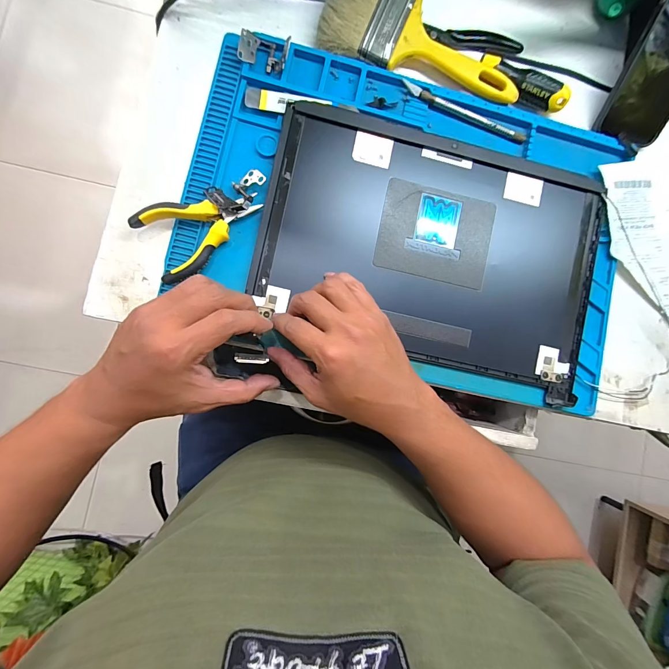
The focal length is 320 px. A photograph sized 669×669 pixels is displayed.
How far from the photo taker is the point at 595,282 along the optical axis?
376 millimetres

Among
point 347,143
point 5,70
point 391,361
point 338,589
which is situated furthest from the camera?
point 5,70

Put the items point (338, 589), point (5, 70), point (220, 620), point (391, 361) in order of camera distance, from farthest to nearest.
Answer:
1. point (5, 70)
2. point (391, 361)
3. point (338, 589)
4. point (220, 620)

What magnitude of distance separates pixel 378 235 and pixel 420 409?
0.185 metres

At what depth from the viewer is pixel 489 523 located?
297mm

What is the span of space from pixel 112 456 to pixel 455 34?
1281mm

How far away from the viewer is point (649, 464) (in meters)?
1.184

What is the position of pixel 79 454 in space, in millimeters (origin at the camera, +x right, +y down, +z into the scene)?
(-204, 96, 258)

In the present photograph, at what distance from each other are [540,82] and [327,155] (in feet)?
0.826

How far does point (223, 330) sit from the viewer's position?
0.255 m

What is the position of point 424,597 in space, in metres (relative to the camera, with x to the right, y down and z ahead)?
(0.058, 0.169, 0.207)

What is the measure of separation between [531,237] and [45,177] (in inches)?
57.56

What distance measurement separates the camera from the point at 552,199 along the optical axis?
14.34 inches

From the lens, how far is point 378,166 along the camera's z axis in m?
0.346

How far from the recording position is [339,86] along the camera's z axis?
35.7 centimetres

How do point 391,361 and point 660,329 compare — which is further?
point 660,329

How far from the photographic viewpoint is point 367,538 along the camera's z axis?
258mm

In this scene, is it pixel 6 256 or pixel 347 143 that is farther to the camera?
pixel 6 256

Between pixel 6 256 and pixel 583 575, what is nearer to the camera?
pixel 583 575

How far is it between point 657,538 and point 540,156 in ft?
3.876

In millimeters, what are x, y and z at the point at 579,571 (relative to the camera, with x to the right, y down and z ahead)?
(211, 204, 279)

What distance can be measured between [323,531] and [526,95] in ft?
1.624

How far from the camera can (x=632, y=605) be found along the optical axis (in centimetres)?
95.7
